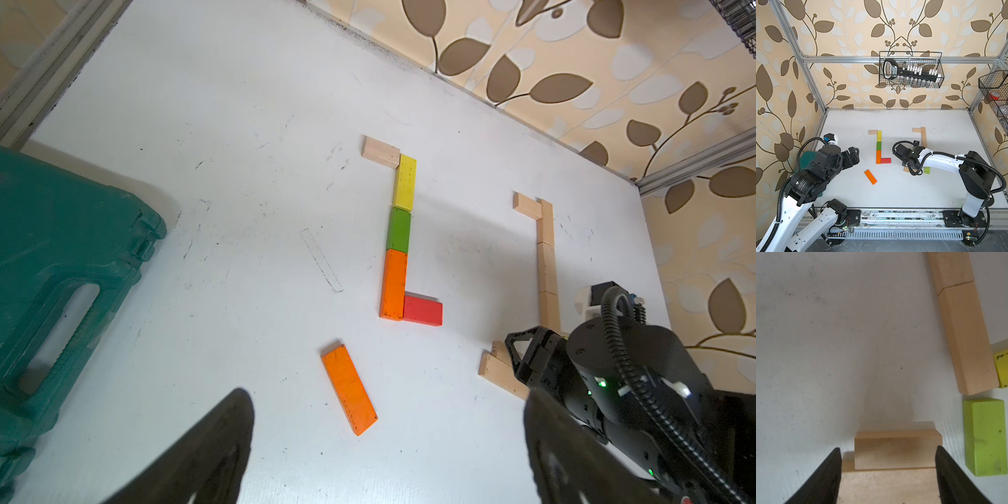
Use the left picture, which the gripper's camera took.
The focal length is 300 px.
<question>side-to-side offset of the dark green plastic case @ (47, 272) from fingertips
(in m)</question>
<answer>0.270 m to the left</answer>
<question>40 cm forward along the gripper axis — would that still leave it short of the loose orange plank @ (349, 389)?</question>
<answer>No</answer>
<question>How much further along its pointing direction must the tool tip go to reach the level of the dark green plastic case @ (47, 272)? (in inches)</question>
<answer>5.3 in</answer>
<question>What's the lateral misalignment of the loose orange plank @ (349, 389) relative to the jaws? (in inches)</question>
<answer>1.8 in to the left</answer>
